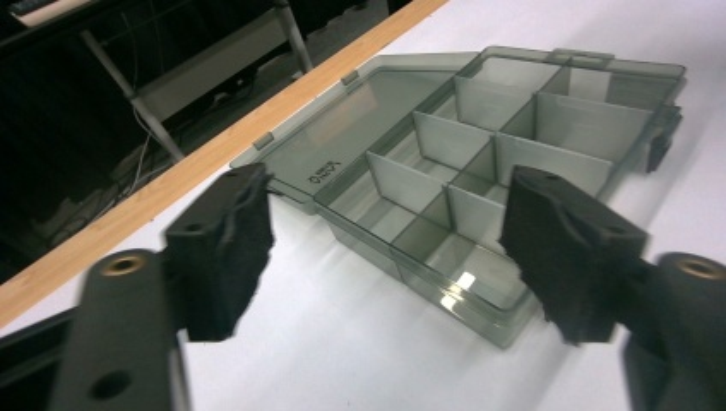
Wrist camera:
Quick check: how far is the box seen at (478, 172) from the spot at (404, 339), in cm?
In the real scene, the box seen at (478, 172) and the spot at (404, 339) are separated by 10.6 centimetres, point to point.

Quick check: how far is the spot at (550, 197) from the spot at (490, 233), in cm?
In the real scene, the spot at (550, 197) and the spot at (490, 233) are separated by 12.0 centimetres, point to point.

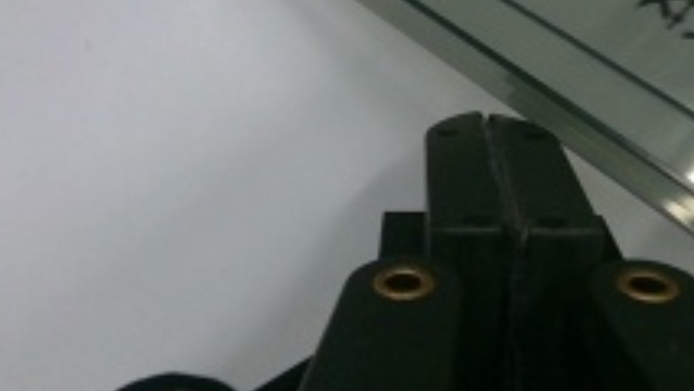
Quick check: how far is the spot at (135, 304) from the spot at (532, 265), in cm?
In the real scene, the spot at (135, 304) and the spot at (532, 265) are separated by 6.7 centimetres, point to point.

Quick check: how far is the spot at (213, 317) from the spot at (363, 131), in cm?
In the real scene, the spot at (213, 317) and the spot at (363, 131) are separated by 3.9 centimetres, point to point.

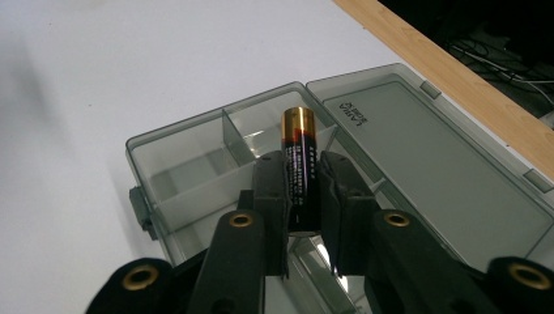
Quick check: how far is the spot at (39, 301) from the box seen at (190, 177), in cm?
In the real scene, the spot at (39, 301) and the box seen at (190, 177) are separated by 10.7 centimetres, point to point.

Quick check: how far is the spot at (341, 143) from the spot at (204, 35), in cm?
In the real scene, the spot at (341, 143) and the spot at (204, 35) are separated by 20.3 centimetres, point to point.

